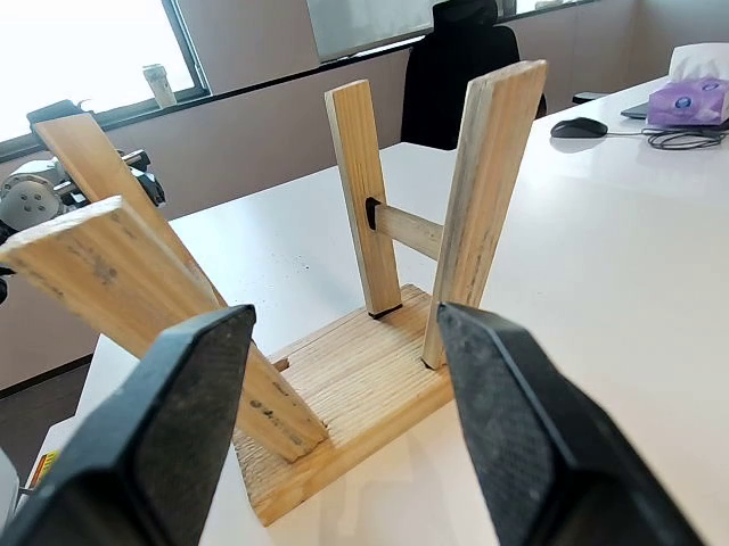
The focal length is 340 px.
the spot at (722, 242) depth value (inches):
14.3
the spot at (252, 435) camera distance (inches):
8.3
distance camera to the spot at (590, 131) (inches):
26.9
